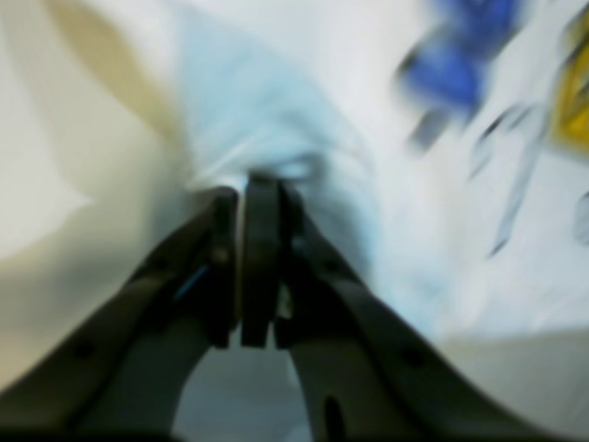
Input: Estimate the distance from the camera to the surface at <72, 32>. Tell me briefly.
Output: Approximately 12.3 cm.
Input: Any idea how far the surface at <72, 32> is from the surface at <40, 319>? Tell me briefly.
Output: That's roughly 9.8 cm.
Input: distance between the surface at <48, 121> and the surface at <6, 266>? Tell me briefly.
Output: 5.0 cm
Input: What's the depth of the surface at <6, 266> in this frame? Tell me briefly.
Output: Looks like 12.3 cm.
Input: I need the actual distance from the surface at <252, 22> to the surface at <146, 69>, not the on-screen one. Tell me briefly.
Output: Approximately 4.0 cm.
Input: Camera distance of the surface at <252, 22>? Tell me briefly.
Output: It's roughly 13.6 cm from the lens.
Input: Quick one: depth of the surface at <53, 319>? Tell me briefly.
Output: It's about 13.0 cm away.
